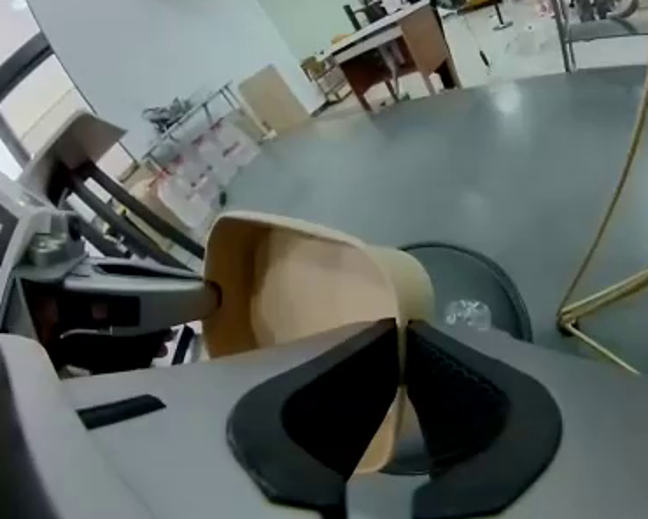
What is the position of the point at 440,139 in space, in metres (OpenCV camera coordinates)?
(0.429, -0.449, 0.858)

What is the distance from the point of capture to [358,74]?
145.4cm

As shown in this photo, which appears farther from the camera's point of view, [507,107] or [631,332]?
[507,107]

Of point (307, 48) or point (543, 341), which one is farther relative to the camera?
point (307, 48)

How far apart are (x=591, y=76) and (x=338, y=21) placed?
4.345 m

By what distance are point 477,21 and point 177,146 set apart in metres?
4.570

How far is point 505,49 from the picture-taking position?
1.556m

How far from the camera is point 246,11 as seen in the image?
2.564 metres

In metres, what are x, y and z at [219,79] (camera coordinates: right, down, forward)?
(-1.368, -2.009, 2.725)

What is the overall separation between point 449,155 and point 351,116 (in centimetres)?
115.7

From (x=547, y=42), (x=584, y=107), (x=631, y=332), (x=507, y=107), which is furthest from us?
(x=547, y=42)

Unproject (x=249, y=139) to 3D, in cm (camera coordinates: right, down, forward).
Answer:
(-83.8, -121.3, 266.3)

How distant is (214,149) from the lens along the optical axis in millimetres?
2489

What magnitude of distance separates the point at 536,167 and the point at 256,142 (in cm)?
294.8

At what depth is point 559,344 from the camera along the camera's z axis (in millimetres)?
331

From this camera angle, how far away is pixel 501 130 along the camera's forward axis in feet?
2.185

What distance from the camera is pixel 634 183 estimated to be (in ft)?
0.991

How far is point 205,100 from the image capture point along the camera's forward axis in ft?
7.591

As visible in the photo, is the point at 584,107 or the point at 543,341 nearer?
the point at 543,341

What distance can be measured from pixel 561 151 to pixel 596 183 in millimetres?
159

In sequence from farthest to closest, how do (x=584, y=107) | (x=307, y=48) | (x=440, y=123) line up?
(x=307, y=48), (x=440, y=123), (x=584, y=107)

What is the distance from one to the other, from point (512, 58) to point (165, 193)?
3087mm

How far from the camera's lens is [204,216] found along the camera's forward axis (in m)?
2.201
